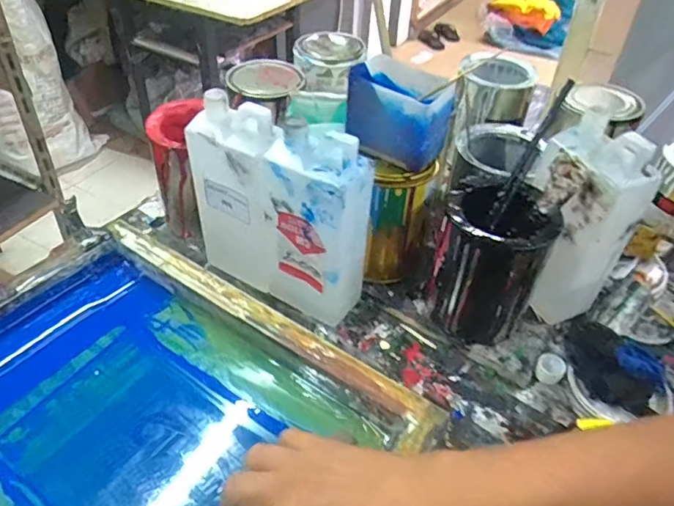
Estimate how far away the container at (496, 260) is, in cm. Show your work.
Opposite edges: (524, 182), (455, 336)
Real size ≈ 17.9 cm
Size in pixels = √((524 - 455)² + (336 - 182)²) = 169 px
Focal length ≈ 530 px
Depth = focal length · real size / size in pixels = 530 · 17.9 / 169 = 56.1 cm
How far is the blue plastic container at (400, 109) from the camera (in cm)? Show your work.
Opposite edges: (347, 94), (447, 133)
Real size ≈ 10.9 cm
Size in pixels = √((447 - 347)² + (133 - 94)²) = 107 px
Depth = focal length · real size / size in pixels = 530 · 10.9 / 107 = 54.0 cm
